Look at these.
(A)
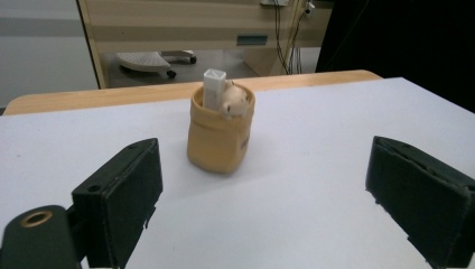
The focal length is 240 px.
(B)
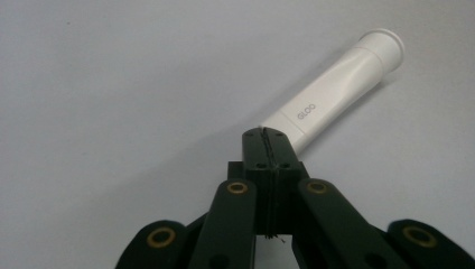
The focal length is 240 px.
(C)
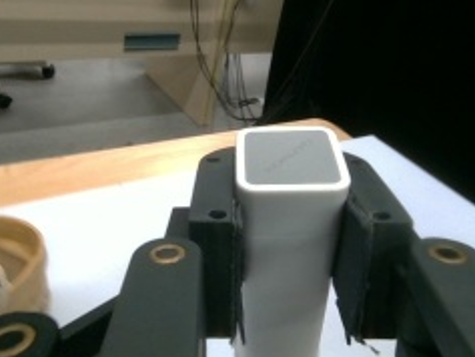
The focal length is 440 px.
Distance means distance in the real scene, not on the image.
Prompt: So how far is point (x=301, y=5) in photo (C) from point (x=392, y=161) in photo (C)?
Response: ~99.1 cm

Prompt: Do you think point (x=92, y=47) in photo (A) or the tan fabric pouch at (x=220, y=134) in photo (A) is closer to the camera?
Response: The tan fabric pouch at (x=220, y=134) in photo (A), by the look of it.

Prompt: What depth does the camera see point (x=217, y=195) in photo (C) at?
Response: It's roughly 8.6 cm from the lens.

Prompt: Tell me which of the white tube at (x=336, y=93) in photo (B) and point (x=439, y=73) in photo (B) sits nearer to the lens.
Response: The white tube at (x=336, y=93) in photo (B), I think.

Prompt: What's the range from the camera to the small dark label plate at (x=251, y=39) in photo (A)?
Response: Estimated at 152.1 cm.

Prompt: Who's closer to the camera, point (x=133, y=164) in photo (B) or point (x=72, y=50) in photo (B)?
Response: The closer one is point (x=133, y=164) in photo (B).

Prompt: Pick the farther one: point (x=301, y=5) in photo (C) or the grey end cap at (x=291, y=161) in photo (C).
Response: Point (x=301, y=5) in photo (C) is more distant.

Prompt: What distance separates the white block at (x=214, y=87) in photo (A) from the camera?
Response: About 24.2 cm.

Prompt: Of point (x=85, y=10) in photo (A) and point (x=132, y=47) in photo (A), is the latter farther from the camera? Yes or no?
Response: yes

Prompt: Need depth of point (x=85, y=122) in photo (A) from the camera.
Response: Estimated at 32.4 cm.

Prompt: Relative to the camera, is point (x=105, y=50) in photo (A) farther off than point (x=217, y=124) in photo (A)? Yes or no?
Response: yes

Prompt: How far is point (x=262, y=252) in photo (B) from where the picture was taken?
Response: Depth: 9.1 cm.

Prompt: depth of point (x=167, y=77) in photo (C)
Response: 200.8 cm from the camera.

